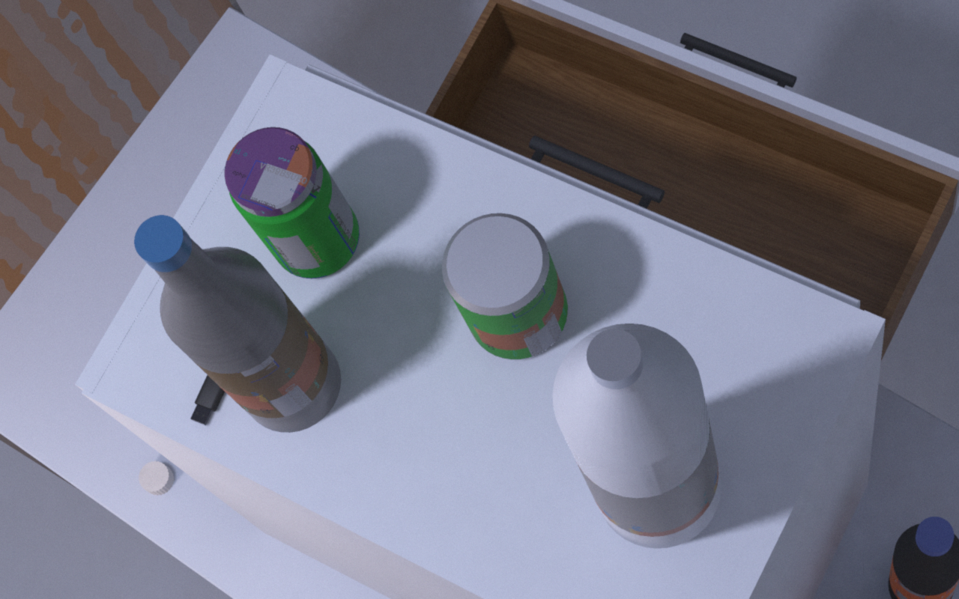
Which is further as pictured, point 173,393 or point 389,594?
point 389,594

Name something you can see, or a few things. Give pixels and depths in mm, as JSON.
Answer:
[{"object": "can", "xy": [505, 285], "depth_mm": 1272}]

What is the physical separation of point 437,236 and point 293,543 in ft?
1.695

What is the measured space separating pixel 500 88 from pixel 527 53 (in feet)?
0.148

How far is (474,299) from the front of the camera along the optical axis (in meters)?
1.273

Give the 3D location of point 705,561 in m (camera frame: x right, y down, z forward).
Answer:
(0.155, 0.180, 1.300)

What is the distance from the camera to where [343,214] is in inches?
53.91

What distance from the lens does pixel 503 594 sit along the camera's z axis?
1.316 meters

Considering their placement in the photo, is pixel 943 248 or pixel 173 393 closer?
pixel 173 393

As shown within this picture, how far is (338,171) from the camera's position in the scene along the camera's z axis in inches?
56.82

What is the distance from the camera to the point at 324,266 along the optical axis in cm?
139.2

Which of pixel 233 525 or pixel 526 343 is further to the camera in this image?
pixel 233 525

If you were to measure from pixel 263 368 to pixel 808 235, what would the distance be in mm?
678

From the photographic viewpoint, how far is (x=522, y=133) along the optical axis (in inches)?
72.06

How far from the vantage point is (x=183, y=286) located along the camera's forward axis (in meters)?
1.148

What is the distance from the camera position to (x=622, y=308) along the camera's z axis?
1369mm

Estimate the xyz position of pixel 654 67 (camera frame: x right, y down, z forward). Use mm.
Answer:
(161, -214, 1742)

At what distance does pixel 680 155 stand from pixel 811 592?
0.426 meters
